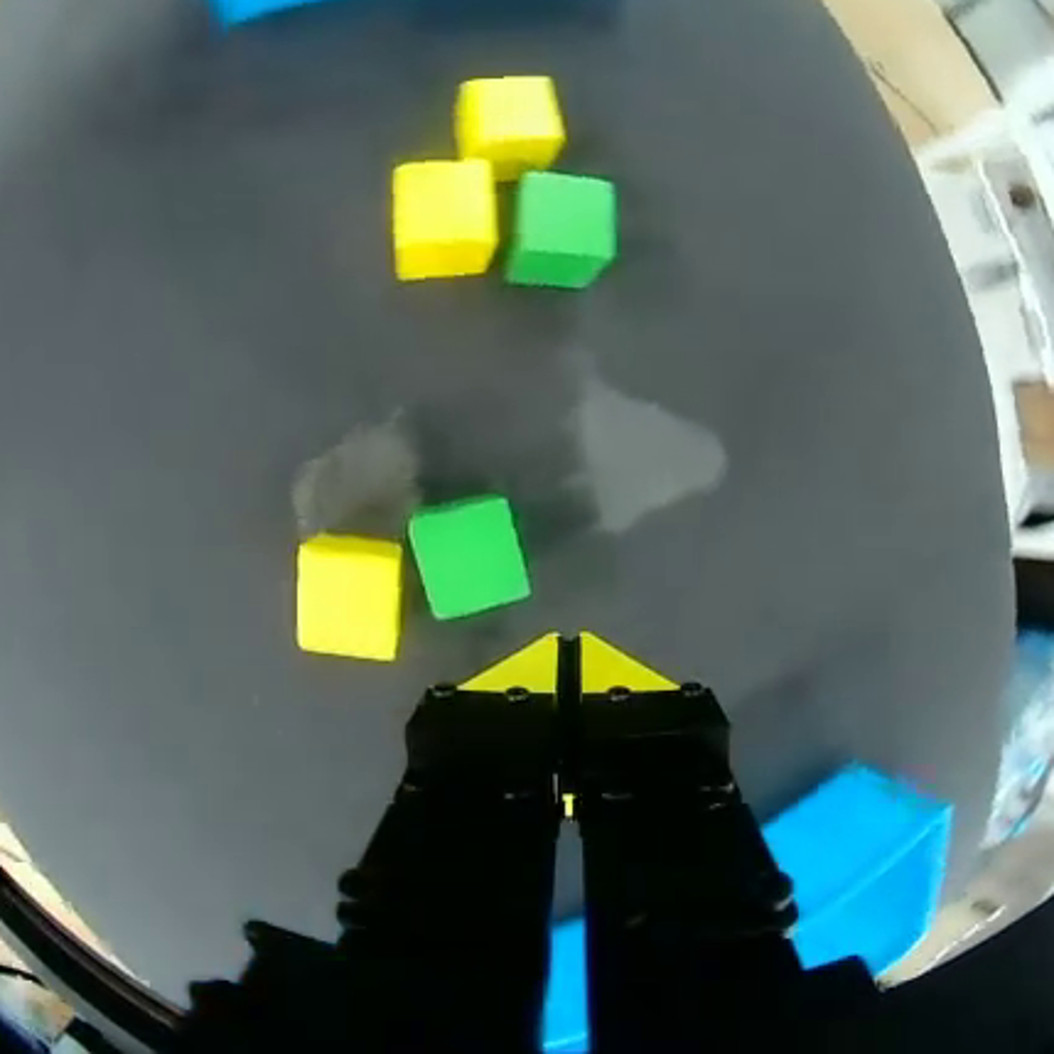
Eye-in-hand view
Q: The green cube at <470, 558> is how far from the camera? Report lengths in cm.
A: 14.0 cm.
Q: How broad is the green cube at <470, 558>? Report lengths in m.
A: 0.030 m.
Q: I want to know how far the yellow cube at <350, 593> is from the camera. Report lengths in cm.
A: 13.3 cm.
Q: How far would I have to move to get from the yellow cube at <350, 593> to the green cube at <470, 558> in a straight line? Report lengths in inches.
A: 1.5 in.
